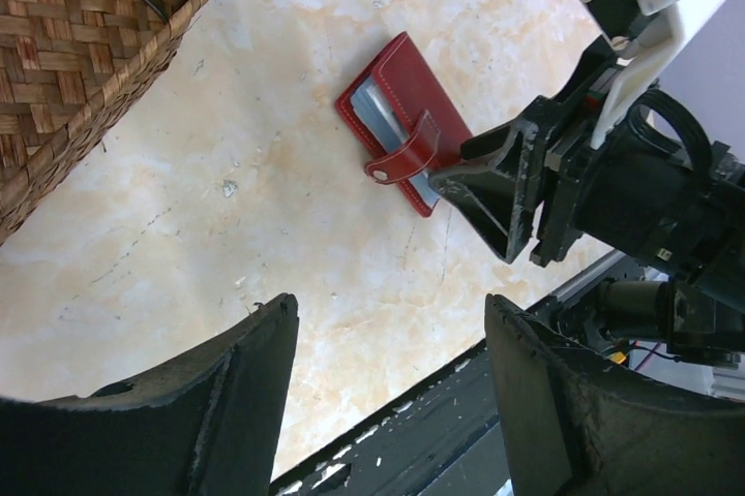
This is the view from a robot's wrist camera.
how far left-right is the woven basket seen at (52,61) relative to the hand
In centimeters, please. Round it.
15 centimetres to the left
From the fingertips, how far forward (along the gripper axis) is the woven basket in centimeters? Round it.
10 centimetres
